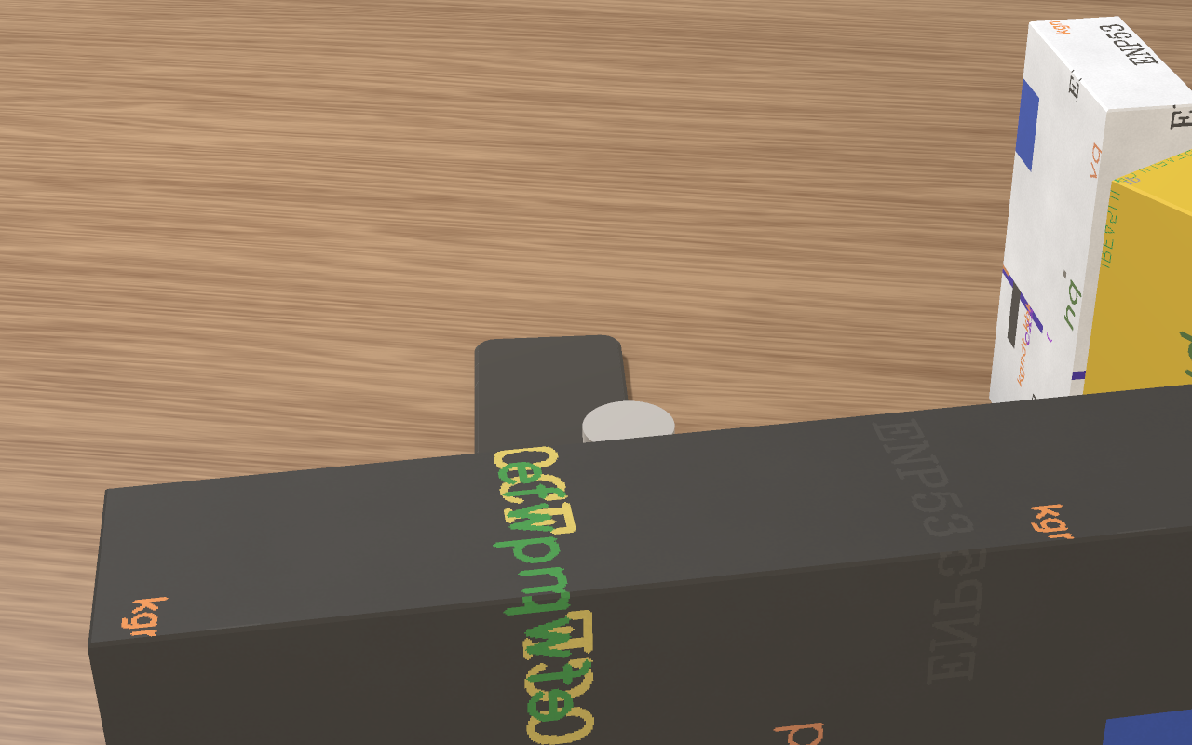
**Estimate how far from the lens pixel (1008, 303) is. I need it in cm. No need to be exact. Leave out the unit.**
83

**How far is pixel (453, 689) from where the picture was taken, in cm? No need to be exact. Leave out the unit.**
42

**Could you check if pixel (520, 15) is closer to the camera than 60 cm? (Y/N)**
N.

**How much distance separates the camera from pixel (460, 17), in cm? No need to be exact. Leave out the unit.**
129

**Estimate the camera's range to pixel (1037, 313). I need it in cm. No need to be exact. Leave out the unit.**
80

